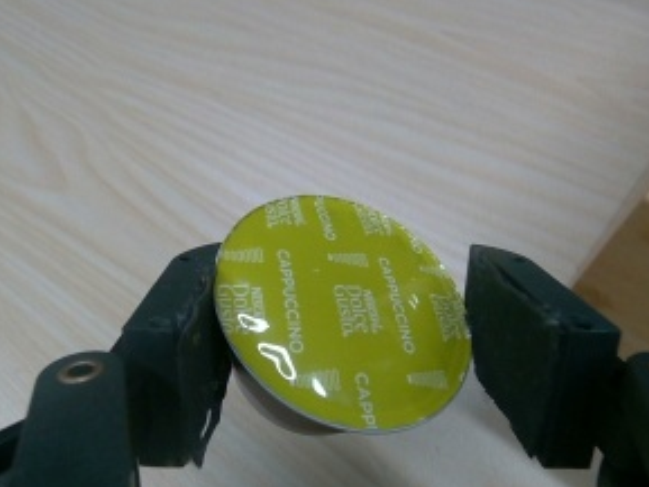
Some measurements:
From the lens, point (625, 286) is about 12.5 centimeters away.
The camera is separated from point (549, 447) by 7.5 centimeters.
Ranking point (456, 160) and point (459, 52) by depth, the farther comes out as point (459, 52).
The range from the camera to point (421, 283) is 9.4 centimeters.
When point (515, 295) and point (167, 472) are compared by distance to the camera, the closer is point (515, 295).
